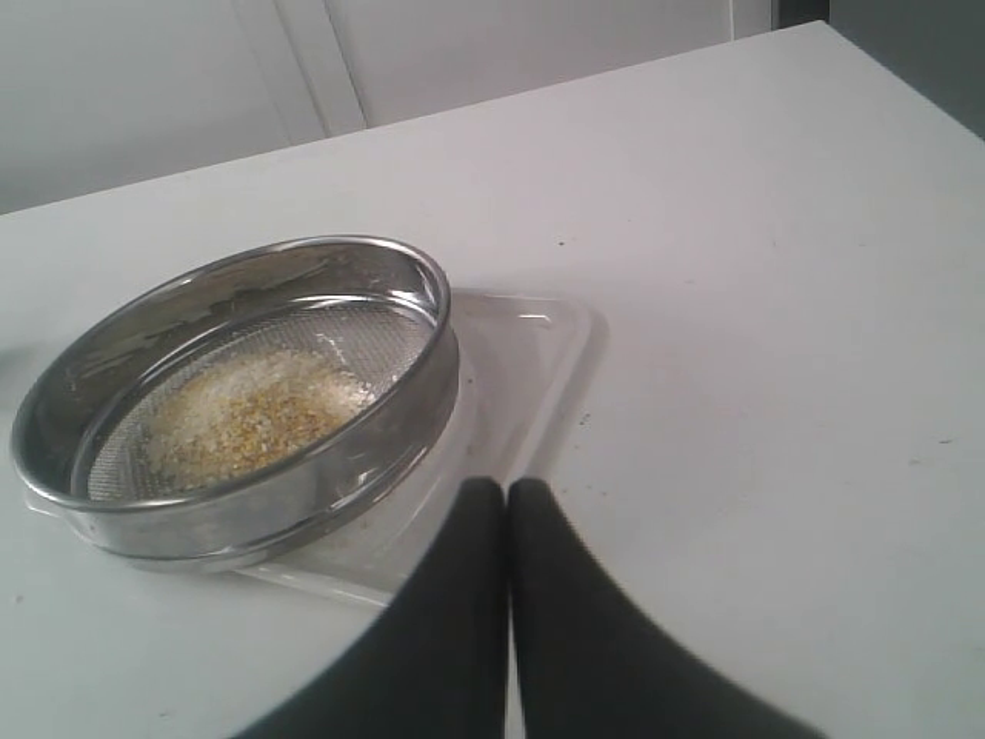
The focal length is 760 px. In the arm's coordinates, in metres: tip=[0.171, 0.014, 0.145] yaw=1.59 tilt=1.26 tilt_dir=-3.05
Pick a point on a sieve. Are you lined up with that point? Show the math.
Sieve: at (308, 478)
Spot straight below the gripper: below the image
Error right in the image ~ -0.100 m
Error up in the image ~ 0.134 m
Image right, in the arm's axes = (cos(yaw), sin(yaw)) = (cos(1.59), sin(1.59)) = (-0.019, 1.000)
Image up, in the arm's axes = (-sin(yaw), cos(yaw)) = (-1.000, -0.019)
Move = error right * image right + error up * image up = -0.100 * (-0.019, 1.000) + 0.134 * (-1.000, -0.019) = (-0.132, -0.103) m
Goal = tip + move = (0.171, 0.014) + (-0.132, -0.103) = (0.039, -0.089) m
Length of the move = sqrt((-0.132)**2 + (-0.103)**2) = 0.167 m
Lined up (within 0.02 m)? 0.167 >= 0.02, so no
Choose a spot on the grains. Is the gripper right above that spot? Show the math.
Grains: at (248, 414)
Spot straight below the gripper: below the image
Error right in the image ~ -0.150 m
Error up in the image ~ 0.199 m
Image right, in the arm's axes = (cos(yaw), sin(yaw)) = (cos(1.59), sin(1.59)) = (-0.019, 1.000)
Image up, in the arm's axes = (-sin(yaw), cos(yaw)) = (-1.000, -0.019)
Move = error right * image right + error up * image up = -0.150 * (-0.019, 1.000) + 0.199 * (-1.000, -0.019) = (-0.196, -0.154) m
Goal = tip + move = (0.171, 0.014) + (-0.196, -0.154) = (-0.025, -0.140) m
Length of the move = sqrt((-0.196)**2 + (-0.154)**2) = 0.249 m
Lined up (within 0.02 m)? 0.249 >= 0.02, so no
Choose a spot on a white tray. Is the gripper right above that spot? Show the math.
White tray: at (539, 347)
Spot straight below the gripper: below the image
Error right in the image ~ -0.005 m
Error up in the image ~ 0.246 m
Image right, in the arm's axes = (cos(yaw), sin(yaw)) = (cos(1.59), sin(1.59)) = (-0.019, 1.000)
Image up, in the arm's axes = (-sin(yaw), cos(yaw)) = (-1.000, -0.019)
Move = error right * image right + error up * image up = -0.005 * (-0.019, 1.000) + 0.246 * (-1.000, -0.019) = (-0.246, -0.010) m
Goal = tip + move = (0.171, 0.014) + (-0.246, -0.010) = (-0.075, 0.004) m
Length of the move = sqrt((-0.246)**2 + (-0.010)**2) = 0.246 m
Lined up (within 0.02 m)? 0.246 >= 0.02, so no
